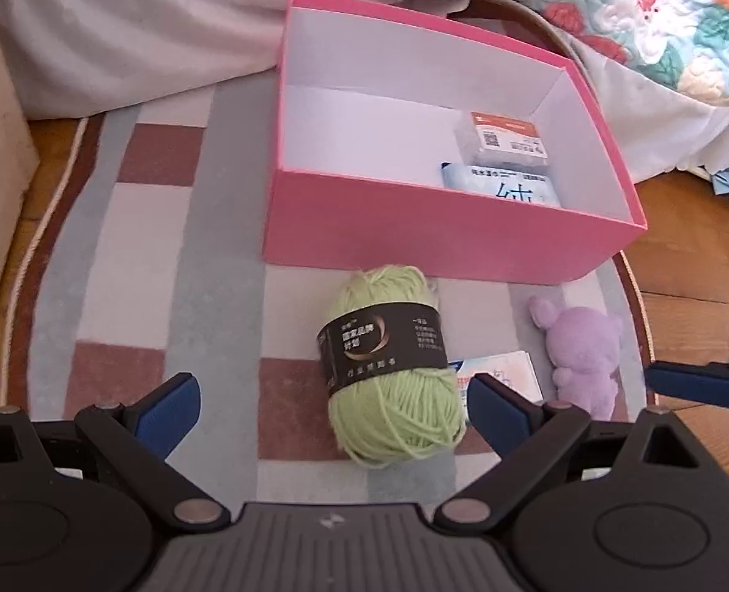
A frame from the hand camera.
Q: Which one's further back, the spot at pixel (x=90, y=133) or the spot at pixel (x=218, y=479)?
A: spot at pixel (x=90, y=133)
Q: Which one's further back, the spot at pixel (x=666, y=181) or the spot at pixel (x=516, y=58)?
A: spot at pixel (x=666, y=181)
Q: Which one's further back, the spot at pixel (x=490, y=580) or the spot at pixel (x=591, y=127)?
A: spot at pixel (x=591, y=127)
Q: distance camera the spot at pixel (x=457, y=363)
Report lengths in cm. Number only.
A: 31.4
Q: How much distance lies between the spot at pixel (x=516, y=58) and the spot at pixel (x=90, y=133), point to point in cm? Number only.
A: 40.7
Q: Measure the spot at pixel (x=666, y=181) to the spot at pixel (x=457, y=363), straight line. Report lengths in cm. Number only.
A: 52.5
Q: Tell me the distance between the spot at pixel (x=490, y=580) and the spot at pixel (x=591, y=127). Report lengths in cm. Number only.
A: 42.2
